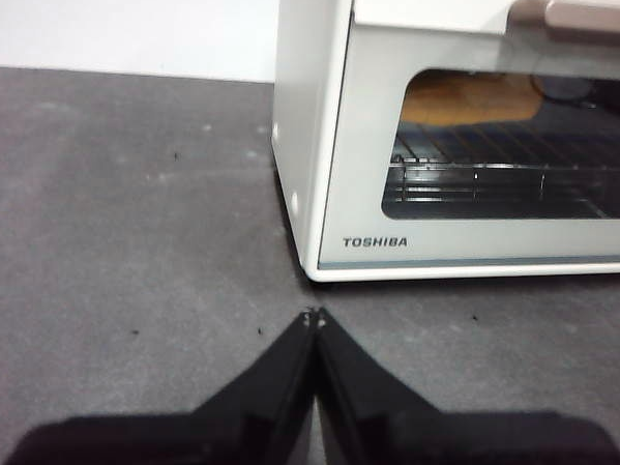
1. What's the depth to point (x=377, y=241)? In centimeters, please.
28.3 cm
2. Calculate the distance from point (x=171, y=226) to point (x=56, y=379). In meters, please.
0.148 m
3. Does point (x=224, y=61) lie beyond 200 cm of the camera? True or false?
false
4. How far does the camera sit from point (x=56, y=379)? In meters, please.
0.245 m
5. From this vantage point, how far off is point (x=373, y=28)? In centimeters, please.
21.1 cm
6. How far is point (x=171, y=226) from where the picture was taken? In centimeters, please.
36.7 cm
